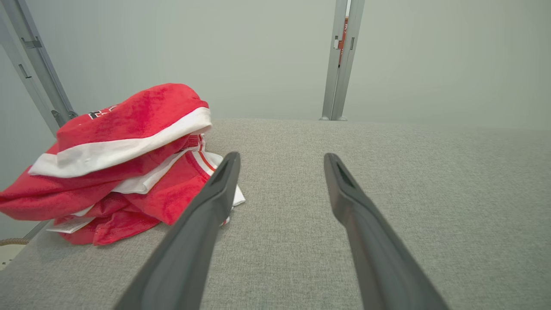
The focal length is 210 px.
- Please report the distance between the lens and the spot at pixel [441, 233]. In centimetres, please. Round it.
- Its depth is about 21 cm.
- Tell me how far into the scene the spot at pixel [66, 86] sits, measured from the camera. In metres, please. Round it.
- 0.75 m, roughly.
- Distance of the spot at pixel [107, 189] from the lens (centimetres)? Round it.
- Roughly 20 cm.
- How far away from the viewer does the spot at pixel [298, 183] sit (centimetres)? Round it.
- The depth is 27 cm.
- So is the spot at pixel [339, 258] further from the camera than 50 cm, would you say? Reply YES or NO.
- NO
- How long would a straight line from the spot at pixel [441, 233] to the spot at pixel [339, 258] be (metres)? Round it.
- roughly 0.11 m
